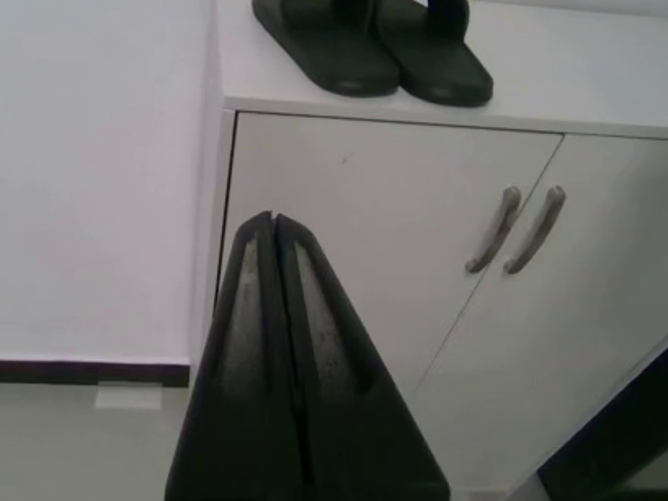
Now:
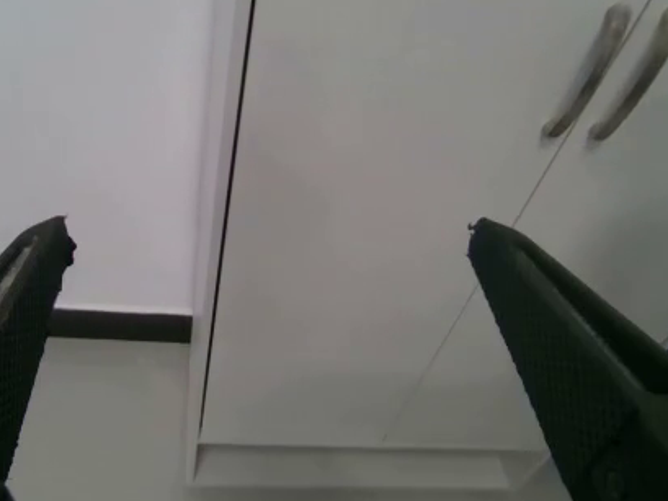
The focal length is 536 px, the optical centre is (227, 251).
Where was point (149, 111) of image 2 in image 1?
[146, 203]
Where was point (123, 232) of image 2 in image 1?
[125, 298]
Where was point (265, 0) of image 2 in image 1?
[236, 196]
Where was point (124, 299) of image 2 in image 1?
[127, 351]
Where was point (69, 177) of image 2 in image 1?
[77, 255]
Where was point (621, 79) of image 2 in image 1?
[522, 233]
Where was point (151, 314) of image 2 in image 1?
[150, 363]
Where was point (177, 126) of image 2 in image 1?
[171, 214]
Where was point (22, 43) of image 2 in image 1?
[35, 152]
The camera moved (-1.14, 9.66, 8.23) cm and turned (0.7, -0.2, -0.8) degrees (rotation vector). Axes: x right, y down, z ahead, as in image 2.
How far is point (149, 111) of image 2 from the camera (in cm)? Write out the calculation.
Match in image 1: (146, 203)
Lens distortion: small
With the camera's turn undone = (146, 203) rotated by (-0.7, 0.2, 0.8) degrees = (149, 209)
Shift in y = 209 - 111 = 98 px
Pixels from centre = 209 - 251 = -42 px
Depth = (focal length · move down - pixels from centre · move ahead) / shift = (536 · 9.66 - (-42) · 8.23) / 98 = (5177.76 - (-345.66)) / 98 = 5523.42 / 98 = 56.4 cm
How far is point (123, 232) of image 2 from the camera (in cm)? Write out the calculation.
Match in image 1: (125, 298)
Lens distortion: small
With the camera's turn undone = (125, 298) rotated by (-0.7, 0.2, 0.8) degrees = (126, 303)
Shift in y = 303 - 232 = 71 px
Pixels from centre = 303 - 251 = 52 px
Depth = (focal length · move down - pixels from centre · move ahead) / shift = (536 · 9.66 - 52 · 8.23) / 71 = (5177.76 - 427.96) / 71 = 4749.8 / 71 = 66.9 cm
